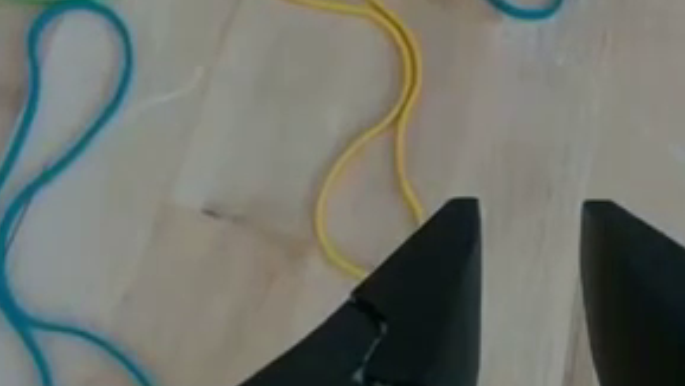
**Report the point-to-point distance between the point at 458,13 and the point at 325,216. Report lengths in mm.**
about 87 mm

**Which is the closer of the two, the point at 434,339 or the point at 366,157?**
the point at 434,339

**How far is the point at 458,13 from me, looking through this camera in mm?**
about 266 mm

**What's the depth of the point at 325,216 in this frame in mm?**
about 242 mm

**How far would I have to move to get from the point at 631,377 to the point at 278,313 in a straight line in mm?**
about 158 mm

**Give me the range from the camera to the point at 572,335. Report lengths in mm.**
about 248 mm

**depth of the point at 631,377
Report lengths in mm.**
about 85 mm

